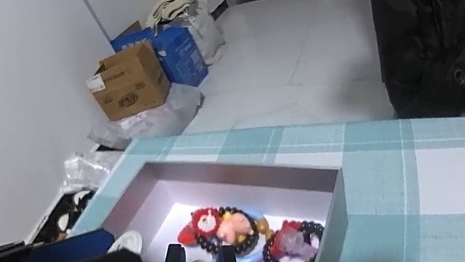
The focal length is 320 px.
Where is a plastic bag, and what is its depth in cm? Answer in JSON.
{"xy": [172, 116], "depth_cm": 119.0}
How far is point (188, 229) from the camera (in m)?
0.28
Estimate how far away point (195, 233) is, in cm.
25.7
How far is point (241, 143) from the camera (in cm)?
36.1
